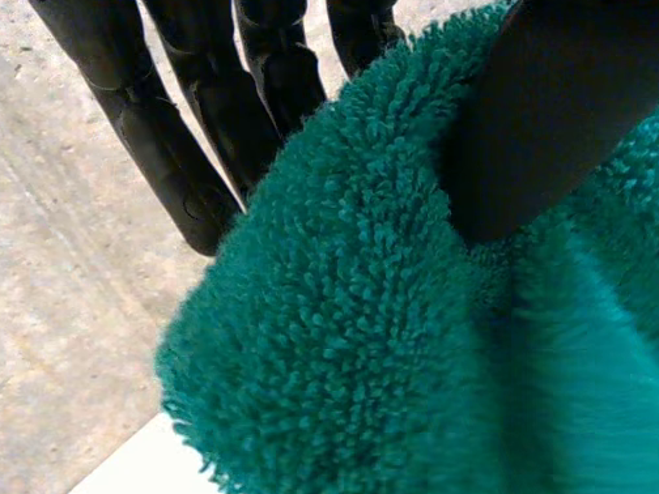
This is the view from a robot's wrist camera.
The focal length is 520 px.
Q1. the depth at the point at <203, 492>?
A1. Close to 0.437 m.

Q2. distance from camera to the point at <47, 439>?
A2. Its depth is about 0.565 m.

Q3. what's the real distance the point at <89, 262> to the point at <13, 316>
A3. Straight line: 0.093 m.

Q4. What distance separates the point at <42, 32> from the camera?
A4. 0.568 m, roughly.

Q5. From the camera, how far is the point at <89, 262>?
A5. Roughly 0.592 m from the viewpoint.

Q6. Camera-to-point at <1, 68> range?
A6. The camera is 0.546 m from the point at <1, 68>.

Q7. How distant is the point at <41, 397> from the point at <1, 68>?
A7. Estimated: 0.354 m.

